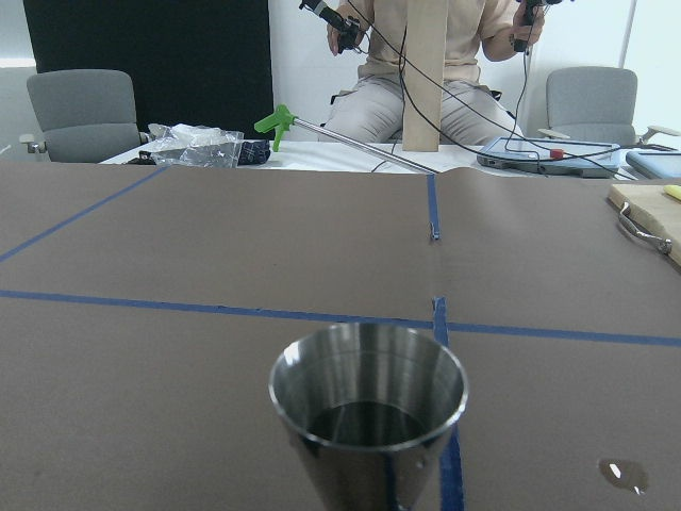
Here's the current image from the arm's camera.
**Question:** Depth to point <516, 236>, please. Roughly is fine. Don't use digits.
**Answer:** Five hundred one millimetres

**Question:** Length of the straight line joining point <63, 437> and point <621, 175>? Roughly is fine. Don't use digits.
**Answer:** One thousand eighty-seven millimetres

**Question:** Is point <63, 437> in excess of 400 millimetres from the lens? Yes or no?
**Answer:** No

